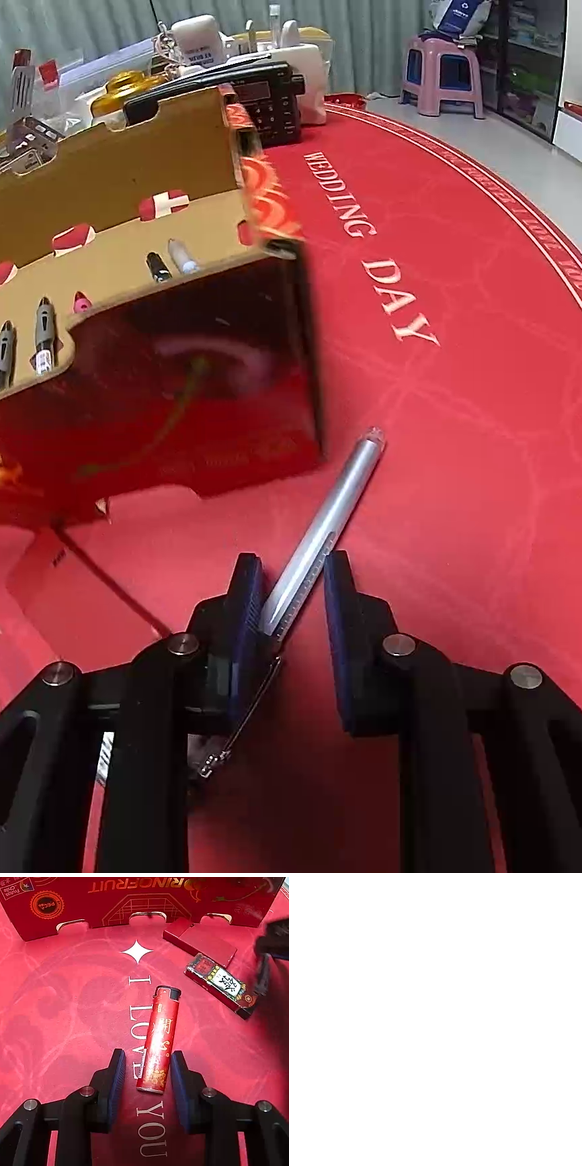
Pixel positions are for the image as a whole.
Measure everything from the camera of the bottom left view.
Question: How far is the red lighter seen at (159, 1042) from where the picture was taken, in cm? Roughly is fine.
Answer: Its depth is about 12 centimeters.

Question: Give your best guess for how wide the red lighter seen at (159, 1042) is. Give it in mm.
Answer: 18 millimeters, roughly.

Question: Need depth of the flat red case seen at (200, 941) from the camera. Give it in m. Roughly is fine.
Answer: The depth is 0.16 meters.

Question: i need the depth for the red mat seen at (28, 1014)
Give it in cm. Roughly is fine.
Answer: Roughly 14 centimeters from the viewpoint.

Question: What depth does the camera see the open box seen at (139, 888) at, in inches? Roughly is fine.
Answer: The open box seen at (139, 888) sits about 6 inches away.

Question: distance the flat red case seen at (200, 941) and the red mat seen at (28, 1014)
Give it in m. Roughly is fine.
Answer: It's about 0.17 meters.

